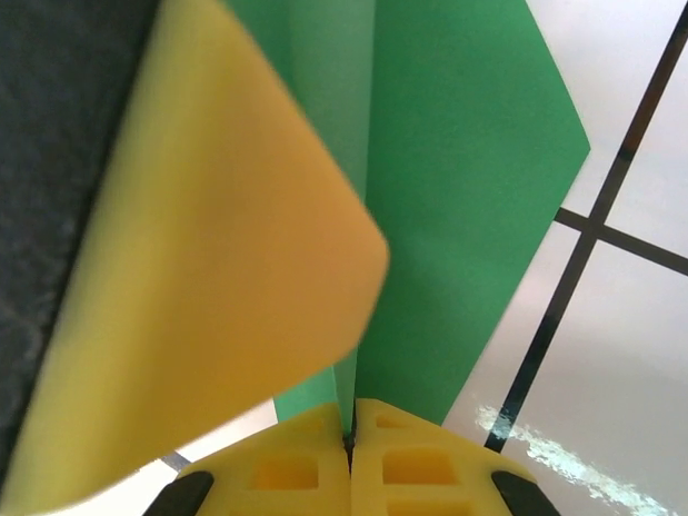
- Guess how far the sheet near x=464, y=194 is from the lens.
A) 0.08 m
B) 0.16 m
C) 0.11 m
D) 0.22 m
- C
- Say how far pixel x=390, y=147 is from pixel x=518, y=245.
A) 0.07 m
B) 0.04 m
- B
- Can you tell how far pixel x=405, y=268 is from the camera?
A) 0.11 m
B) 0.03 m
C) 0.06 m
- A
